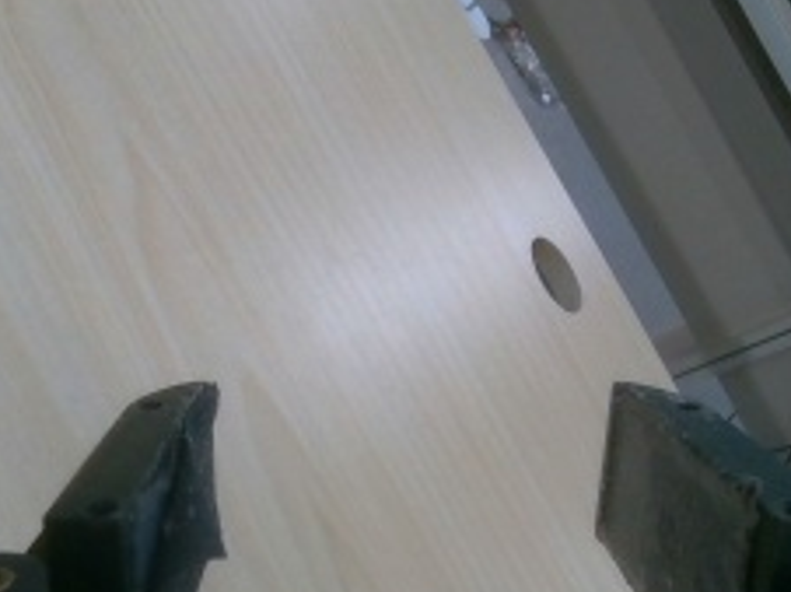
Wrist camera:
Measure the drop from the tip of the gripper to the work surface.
The tool tip's height over the work surface is 11.6 centimetres.
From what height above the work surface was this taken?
The lens's height over the work surface is 18.4 centimetres.
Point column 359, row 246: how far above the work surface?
Measured up from the work surface, point column 359, row 246 is at 0.0 centimetres.
